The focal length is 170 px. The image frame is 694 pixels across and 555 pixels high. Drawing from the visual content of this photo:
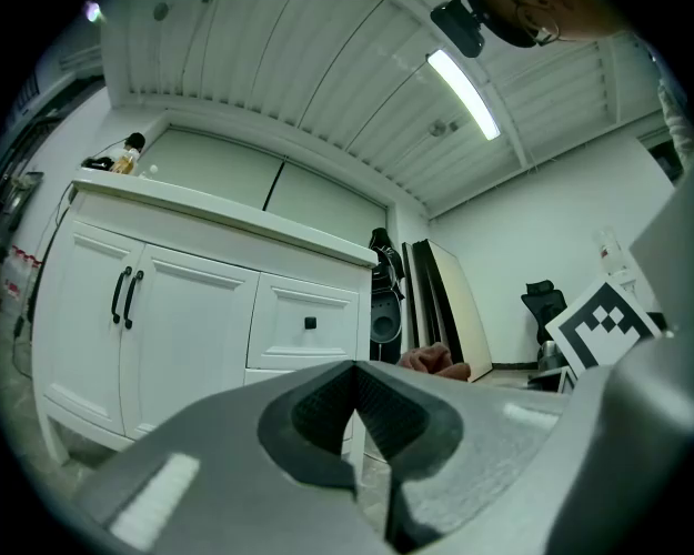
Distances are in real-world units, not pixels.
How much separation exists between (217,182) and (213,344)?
1.979 metres

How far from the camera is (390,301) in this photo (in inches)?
53.75

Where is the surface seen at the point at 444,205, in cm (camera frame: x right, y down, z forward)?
(172.3, -127.1, 256.6)

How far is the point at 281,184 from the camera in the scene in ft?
5.952

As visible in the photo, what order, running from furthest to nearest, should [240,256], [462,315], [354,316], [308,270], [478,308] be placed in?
[478,308] → [462,315] → [354,316] → [308,270] → [240,256]

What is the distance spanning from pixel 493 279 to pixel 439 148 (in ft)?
6.362

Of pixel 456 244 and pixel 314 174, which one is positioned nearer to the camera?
pixel 314 174

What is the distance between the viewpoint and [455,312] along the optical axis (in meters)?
1.629

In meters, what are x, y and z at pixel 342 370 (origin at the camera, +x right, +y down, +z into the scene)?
(-0.003, 0.058, 0.096)

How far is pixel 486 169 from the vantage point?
1782 millimetres

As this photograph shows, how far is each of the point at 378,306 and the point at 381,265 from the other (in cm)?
39.0

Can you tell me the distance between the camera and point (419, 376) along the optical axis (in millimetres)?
81

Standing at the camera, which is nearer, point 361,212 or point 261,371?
point 261,371

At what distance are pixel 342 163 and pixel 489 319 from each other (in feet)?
9.661

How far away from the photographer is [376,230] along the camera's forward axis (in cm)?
181.1

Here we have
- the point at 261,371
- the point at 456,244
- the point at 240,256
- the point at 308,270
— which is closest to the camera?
the point at 261,371

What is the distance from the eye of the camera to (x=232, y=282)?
34.5 cm

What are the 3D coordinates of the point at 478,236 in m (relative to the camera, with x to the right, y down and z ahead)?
(1.999, -0.620, 2.123)

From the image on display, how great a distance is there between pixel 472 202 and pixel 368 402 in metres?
3.253

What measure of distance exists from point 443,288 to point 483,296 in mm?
855

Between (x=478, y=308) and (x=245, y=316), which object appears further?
(x=478, y=308)

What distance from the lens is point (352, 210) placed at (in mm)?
2283

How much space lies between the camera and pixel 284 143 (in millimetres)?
1725
